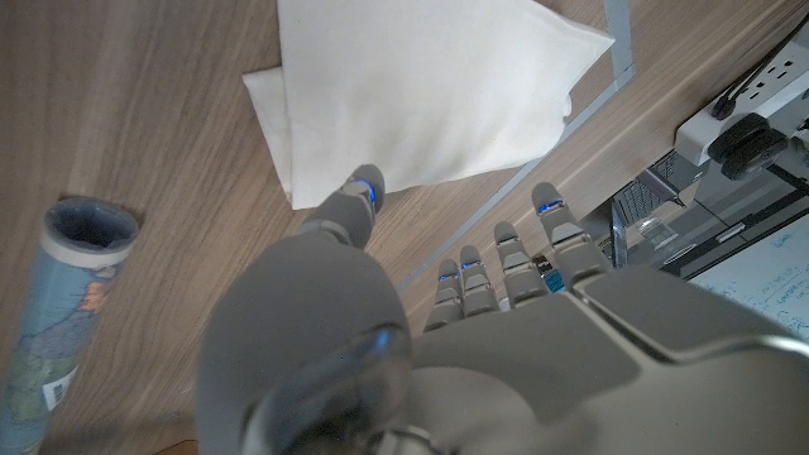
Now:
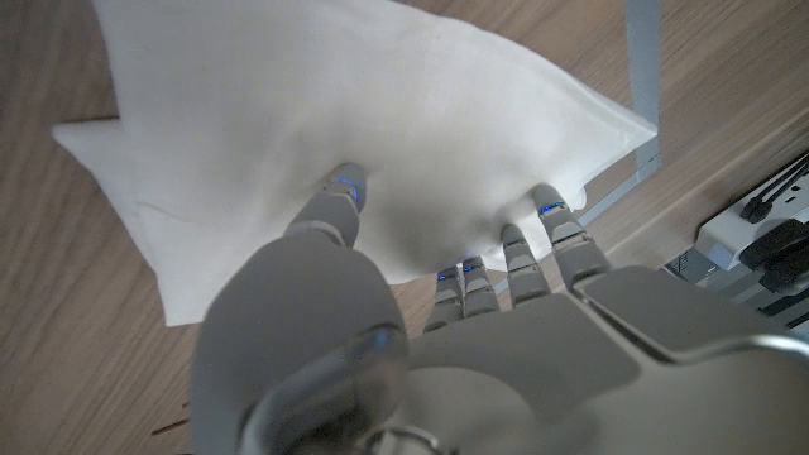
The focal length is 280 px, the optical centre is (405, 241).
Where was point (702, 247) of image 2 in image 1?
[680, 148]
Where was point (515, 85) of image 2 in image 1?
[515, 19]
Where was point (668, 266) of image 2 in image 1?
[651, 169]
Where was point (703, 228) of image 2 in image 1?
[680, 129]
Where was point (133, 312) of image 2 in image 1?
[260, 209]
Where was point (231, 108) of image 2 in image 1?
[337, 54]
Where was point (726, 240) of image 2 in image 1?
[697, 138]
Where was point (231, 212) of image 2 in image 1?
[333, 127]
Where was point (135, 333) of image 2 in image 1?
[259, 225]
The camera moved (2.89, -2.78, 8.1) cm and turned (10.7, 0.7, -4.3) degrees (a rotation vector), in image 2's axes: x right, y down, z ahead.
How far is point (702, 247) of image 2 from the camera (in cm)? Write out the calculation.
Match in image 1: (680, 148)
Lens distortion: small
Without the rotation = (680, 148) rotated by (-10.7, -0.7, 4.3) degrees = (668, 223)
Parallax in x = 668 - 702 = -34 px
Pixels from centre = 668 - 405 = 263 px
Depth = (focal length * move right - pixels from centre * move ahead) / parallax = (280 * 2.89 - 263 * 8.1) / (-34) = (809.2 - 2130.3) / (-34) = -1321.1 / (-34) = 38.9 cm
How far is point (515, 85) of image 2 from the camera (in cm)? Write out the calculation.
Match in image 1: (515, 19)
Lens distortion: small, but non-square pixels can throw off triangulation
Depth by eye ≈ 13.1 cm
